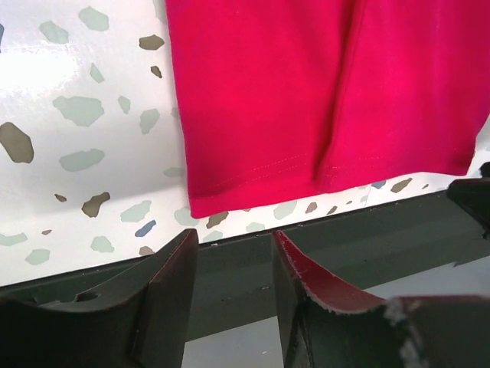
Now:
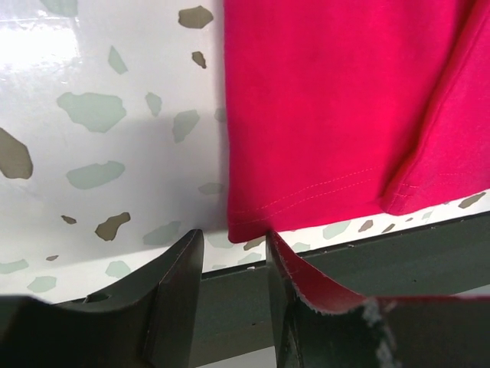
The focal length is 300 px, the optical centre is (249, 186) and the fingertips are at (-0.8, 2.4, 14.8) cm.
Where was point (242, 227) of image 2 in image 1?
[202, 206]
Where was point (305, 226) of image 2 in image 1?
[255, 205]
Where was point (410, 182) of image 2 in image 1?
[332, 163]
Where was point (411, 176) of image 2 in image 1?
[332, 159]
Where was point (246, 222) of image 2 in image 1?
[205, 201]
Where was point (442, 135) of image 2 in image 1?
[349, 125]
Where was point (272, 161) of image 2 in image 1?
[219, 148]
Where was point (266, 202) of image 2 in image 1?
[219, 183]
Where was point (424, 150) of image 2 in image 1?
[337, 138]
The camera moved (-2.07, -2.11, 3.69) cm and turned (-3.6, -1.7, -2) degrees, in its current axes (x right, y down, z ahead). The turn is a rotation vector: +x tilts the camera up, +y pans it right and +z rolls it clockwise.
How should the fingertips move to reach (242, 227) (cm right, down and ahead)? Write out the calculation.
In image 1: (202, 206)
Lens distortion: small
Corrected for the turn = (202, 206) rotated by (3.6, 1.7, 2) degrees = (211, 186)
Disparity in y = 186 - 227 = -41 px
Pixels from centre = 186 - 186 = 0 px
Depth = (focal length * move down - pixels from centre * move ahead) / disparity = (300 * (-2.11) - 0 * 3.69) / (-41) = (-633 - 0) / (-41) = -633 / (-41) = 15.4 cm
Right of the camera = (x - centre x) * depth / focal length = (242 - 249) * 15.4 / 300 = -0.4 cm
Down from the camera = (y - centre y) * depth / focal length = (227 - 186) * 15.4 / 300 = 2.1 cm
Offset = (right, down, depth) - fingertips = (-0.4, 2.1, 15.4) - (-0.8, 2.4, 14.8) = (0.4, -0.3, 0.6) cm
Would the fingertips close on that exact spot? maybe
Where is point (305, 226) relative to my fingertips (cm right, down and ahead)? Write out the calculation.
In image 1: (255, 205)
Lens distortion: small
Corrected for the turn = (255, 205) rotated by (3.6, 1.7, 2) degrees = (264, 186)
Disparity in x = 264 - 305 = -41 px
Pixels from centre = 264 - 249 = 15 px
Depth = (focal length * move right - pixels from centre * move ahead) / disparity = (300 * (-2.07) - 15 * 3.69) / (-41) = (-621 - 55.35) / (-41) = -676.35 / (-41) = 16.5 cm
Right of the camera = (x - centre x) * depth / focal length = (305 - 249) * 16.5 / 300 = 3.1 cm
Down from the camera = (y - centre y) * depth / focal length = (226 - 186) * 16.5 / 300 = 2.2 cm
Offset = (right, down, depth) - fingertips = (3.1, 2.2, 16.5) - (-0.8, 2.4, 14.8) = (3.9, -0.2, 1.7) cm
Would the fingertips close on that exact spot? maybe
